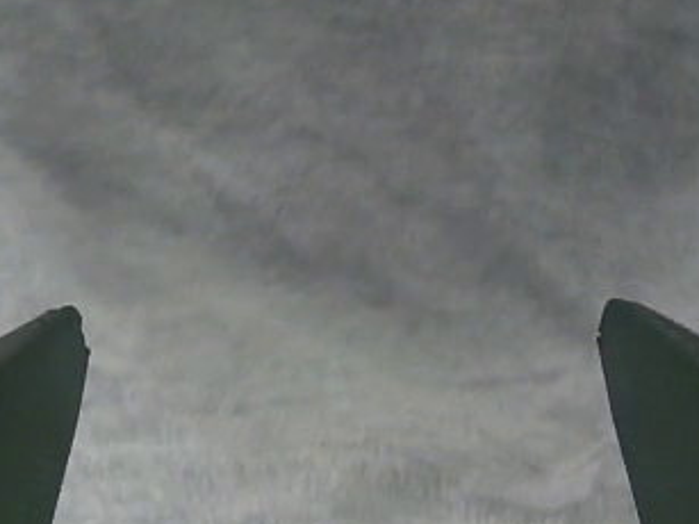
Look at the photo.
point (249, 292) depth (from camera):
19.0 centimetres.
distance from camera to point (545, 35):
14.2 centimetres.
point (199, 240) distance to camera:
18.2 centimetres.
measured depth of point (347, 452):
22.5 centimetres.
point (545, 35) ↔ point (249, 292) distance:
8.4 centimetres.
